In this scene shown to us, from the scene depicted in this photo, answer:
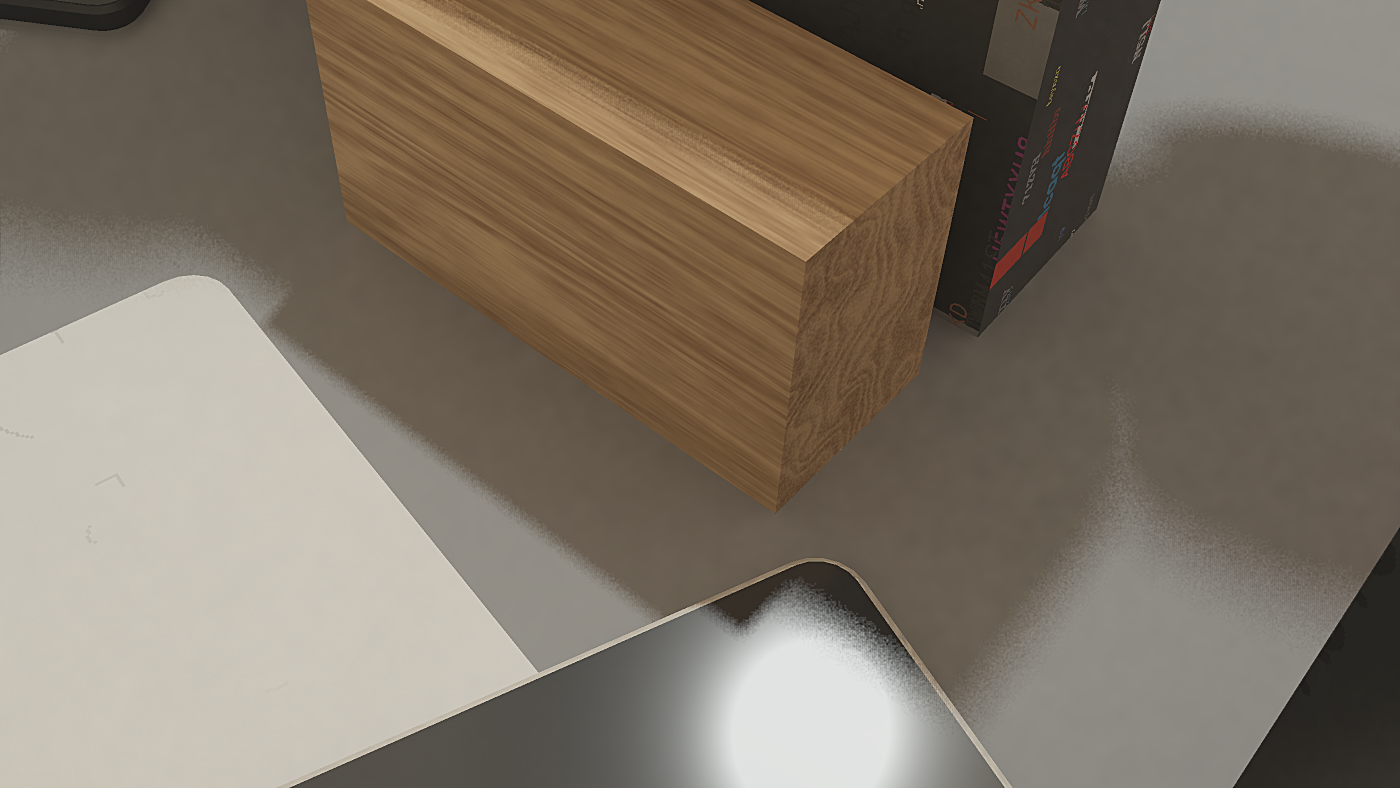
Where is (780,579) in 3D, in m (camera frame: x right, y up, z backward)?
(0.016, -0.037, -0.309)

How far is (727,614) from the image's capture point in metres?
0.30

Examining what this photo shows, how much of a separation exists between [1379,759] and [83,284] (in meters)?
0.30

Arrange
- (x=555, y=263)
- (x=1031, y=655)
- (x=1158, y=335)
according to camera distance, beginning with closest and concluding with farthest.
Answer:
(x=1031, y=655), (x=555, y=263), (x=1158, y=335)

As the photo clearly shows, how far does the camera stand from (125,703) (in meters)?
0.29

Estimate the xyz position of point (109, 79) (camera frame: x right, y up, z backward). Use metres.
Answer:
(-0.157, 0.084, -0.415)

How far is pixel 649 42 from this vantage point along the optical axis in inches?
12.30

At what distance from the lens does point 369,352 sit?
0.35 meters

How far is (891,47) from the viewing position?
327mm

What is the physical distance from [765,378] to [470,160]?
81mm

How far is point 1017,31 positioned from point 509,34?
100mm

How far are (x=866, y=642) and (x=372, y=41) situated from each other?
16.0 centimetres

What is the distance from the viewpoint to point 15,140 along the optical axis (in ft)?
1.31

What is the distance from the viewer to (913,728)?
11.36 inches

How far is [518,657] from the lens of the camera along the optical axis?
0.30 m

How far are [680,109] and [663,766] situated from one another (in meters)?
0.12

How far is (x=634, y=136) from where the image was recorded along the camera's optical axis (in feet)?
0.96

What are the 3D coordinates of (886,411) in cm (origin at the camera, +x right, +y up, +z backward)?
(4.2, -0.4, -34.9)

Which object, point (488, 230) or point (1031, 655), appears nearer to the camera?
point (1031, 655)

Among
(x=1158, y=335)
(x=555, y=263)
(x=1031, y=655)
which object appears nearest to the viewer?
(x=1031, y=655)

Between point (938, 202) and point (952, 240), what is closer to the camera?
point (938, 202)

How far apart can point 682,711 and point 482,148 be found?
0.12 meters
